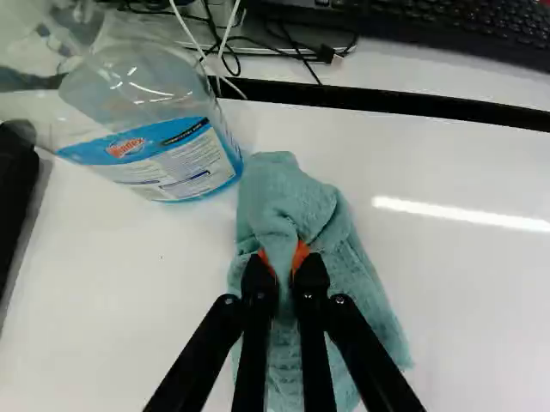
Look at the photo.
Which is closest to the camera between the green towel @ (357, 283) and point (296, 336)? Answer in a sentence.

That would be point (296, 336).

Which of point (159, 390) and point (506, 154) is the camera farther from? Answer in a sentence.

Point (506, 154) is the farther one.

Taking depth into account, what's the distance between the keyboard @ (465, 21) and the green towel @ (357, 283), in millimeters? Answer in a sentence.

The distance is about 326 millimeters.

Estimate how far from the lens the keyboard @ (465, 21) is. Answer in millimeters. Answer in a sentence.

I'd estimate 228 millimeters.

